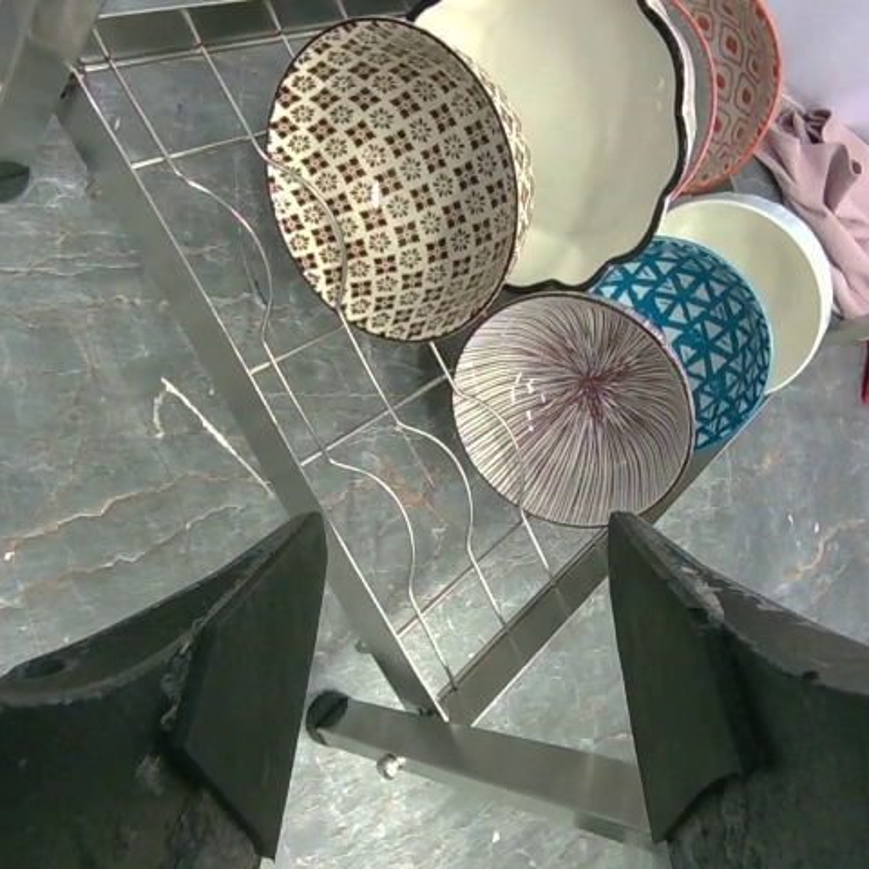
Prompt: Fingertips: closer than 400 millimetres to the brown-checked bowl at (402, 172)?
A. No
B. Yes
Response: B.

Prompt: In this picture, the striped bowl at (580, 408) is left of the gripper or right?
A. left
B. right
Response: B.

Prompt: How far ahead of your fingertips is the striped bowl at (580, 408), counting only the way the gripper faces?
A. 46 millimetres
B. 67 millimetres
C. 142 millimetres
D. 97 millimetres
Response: C.

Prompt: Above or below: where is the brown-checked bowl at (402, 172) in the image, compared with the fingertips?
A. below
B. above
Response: B.

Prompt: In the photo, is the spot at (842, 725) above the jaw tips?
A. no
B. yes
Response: A.

